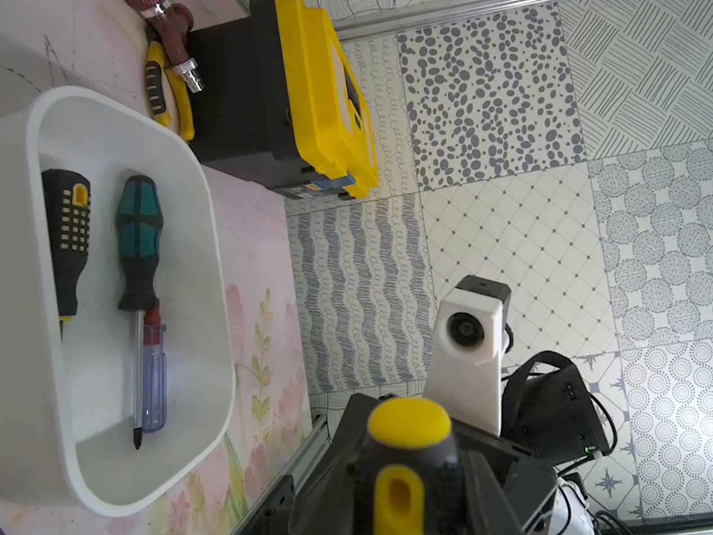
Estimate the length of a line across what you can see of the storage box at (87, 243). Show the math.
Actual size ≈ 23.5 cm
Edges: (67, 86), (122, 517)
Apparent size = √((122 - 67)² + (517 - 86)²) = 434 px
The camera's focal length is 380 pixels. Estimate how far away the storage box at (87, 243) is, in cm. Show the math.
Distance from the camera = focal length · actual size / apparent size = 380 · 23.5 / 434 = 20.6 cm
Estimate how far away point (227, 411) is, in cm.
33.5
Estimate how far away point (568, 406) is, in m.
0.268
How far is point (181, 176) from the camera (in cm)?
34.1
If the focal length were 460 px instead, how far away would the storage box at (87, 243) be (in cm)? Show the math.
Distance from the camera = focal length · actual size / apparent size = 460 · 23.5 / 434 = 24.9 cm
